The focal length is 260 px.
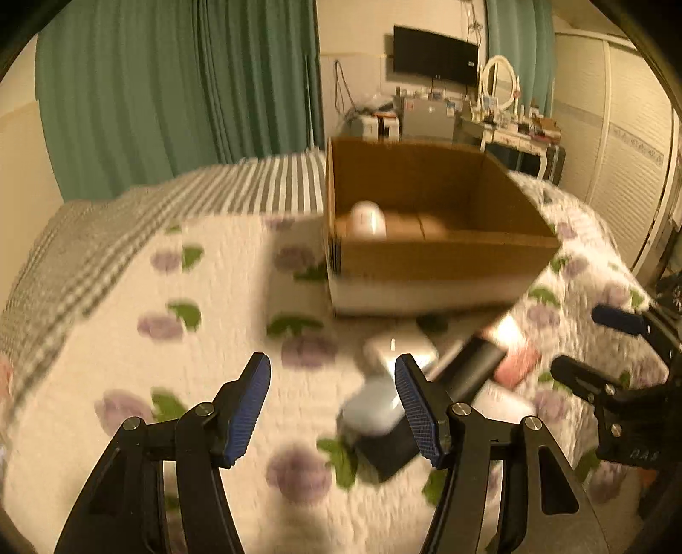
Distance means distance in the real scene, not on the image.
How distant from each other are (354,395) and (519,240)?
0.187 m

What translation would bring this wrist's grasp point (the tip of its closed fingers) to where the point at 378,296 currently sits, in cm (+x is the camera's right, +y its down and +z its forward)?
(3.9, -3.1, 8.0)

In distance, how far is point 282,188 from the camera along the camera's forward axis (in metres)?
0.404

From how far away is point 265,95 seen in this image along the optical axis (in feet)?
5.329

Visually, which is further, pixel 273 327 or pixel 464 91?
pixel 464 91

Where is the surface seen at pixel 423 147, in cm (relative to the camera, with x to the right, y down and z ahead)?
(11.9, -18.4, 28.4)

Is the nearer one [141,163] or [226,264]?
[226,264]

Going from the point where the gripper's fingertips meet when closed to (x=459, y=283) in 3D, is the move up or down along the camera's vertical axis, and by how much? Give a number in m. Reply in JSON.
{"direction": "up", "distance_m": 0.042}

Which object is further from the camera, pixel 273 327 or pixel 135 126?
pixel 135 126

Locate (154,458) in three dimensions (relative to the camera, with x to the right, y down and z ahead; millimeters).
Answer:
(-55, 52, 56)

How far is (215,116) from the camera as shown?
164.2cm

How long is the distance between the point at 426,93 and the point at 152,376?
2.102m

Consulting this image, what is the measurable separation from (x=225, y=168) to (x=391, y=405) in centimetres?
57.0

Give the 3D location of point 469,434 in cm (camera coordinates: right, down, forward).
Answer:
(4.1, 4.2, 6.2)

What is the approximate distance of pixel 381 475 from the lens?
15.2 centimetres

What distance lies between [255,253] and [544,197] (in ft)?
1.705

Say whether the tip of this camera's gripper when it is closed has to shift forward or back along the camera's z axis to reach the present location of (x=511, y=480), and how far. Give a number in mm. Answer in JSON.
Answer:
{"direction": "back", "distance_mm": 82}

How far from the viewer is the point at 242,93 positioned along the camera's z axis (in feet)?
5.209

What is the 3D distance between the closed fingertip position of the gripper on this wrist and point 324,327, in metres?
0.119

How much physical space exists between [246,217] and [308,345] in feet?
0.706

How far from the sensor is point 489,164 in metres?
0.273

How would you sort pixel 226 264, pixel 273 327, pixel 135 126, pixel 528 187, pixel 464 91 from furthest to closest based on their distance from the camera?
pixel 464 91 → pixel 135 126 → pixel 528 187 → pixel 226 264 → pixel 273 327

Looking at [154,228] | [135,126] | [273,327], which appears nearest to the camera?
[273,327]

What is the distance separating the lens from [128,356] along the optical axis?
0.180 meters

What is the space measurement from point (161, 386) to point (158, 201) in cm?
40.0

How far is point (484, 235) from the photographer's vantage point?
0.308 meters

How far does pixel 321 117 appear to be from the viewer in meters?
1.777
